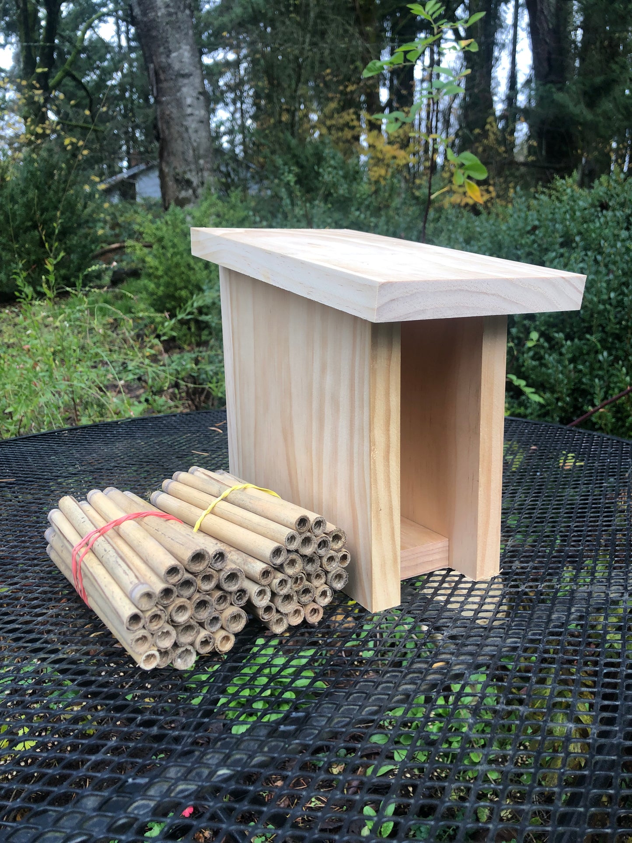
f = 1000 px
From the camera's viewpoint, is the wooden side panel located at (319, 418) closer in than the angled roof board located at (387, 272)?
No.
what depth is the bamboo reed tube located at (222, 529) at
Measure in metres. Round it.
0.55 m.
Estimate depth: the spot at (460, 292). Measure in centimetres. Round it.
49 cm.
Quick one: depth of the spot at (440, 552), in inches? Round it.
23 in.
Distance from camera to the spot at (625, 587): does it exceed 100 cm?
No.
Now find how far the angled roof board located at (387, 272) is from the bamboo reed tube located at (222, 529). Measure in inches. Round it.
7 in.
